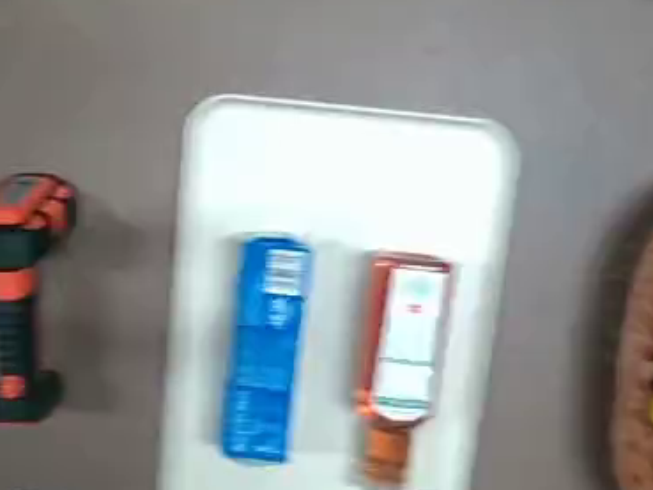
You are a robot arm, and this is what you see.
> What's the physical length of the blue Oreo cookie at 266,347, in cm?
~17.9 cm
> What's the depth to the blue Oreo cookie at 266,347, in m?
~0.528 m
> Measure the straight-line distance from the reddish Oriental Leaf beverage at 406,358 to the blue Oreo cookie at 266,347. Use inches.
~4.2 in
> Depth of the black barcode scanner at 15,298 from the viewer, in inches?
~19.7 in
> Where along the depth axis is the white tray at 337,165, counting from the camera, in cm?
~55.9 cm
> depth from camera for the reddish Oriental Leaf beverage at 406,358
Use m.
~0.524 m
